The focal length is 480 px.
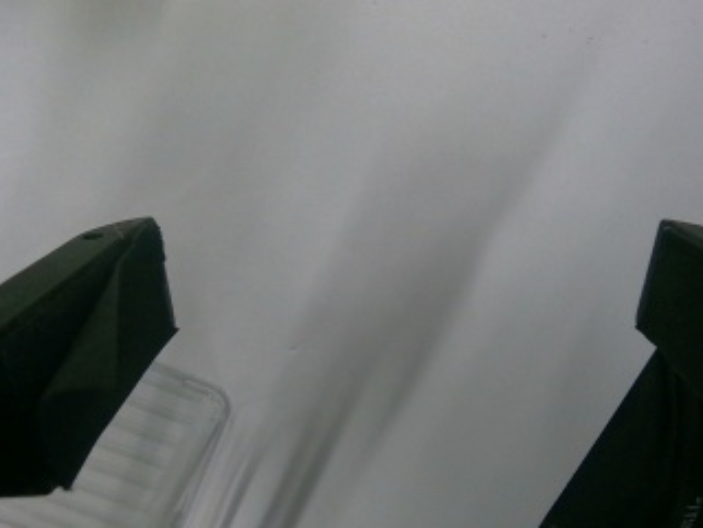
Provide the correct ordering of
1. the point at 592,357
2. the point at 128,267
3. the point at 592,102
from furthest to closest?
the point at 592,357 > the point at 592,102 > the point at 128,267

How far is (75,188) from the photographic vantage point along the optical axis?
0.501 feet

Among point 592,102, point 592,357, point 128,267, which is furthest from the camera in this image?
point 592,357

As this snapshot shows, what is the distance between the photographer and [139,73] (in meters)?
0.142

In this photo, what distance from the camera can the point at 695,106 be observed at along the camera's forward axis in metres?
0.134

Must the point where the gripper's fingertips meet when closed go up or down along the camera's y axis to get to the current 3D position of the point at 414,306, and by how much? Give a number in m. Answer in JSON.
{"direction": "down", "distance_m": 0.019}

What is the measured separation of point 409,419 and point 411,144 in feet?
0.308

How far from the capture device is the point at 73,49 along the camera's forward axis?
14.2 cm

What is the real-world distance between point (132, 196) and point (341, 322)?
76 mm

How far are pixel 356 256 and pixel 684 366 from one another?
0.096 meters

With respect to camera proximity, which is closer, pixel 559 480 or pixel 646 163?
pixel 646 163

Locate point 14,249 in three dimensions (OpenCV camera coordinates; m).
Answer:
(-0.108, -0.005, 0.159)

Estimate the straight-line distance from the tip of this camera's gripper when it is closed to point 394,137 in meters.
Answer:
0.049

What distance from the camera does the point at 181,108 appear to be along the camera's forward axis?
14.4 centimetres

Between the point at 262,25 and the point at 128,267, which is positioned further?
the point at 262,25

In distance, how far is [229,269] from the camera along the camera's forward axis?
0.157 metres

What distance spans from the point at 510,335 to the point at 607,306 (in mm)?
33

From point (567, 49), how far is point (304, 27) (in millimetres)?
76

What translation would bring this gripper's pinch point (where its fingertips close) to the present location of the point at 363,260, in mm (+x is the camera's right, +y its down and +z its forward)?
(-8, 3, 46)

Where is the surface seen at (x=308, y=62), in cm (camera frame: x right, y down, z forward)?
(-1.2, -5.8, 13.8)

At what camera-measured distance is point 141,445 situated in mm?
176

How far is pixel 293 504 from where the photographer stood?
0.179 m

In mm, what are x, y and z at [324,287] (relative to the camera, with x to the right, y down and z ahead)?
(-9, 7, 156)

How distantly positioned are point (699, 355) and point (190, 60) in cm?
14.3

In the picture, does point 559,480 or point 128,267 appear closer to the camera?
point 128,267

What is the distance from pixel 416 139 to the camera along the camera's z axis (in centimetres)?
14.2

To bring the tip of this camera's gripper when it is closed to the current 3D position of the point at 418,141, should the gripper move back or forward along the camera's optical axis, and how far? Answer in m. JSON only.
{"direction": "forward", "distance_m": 0.035}
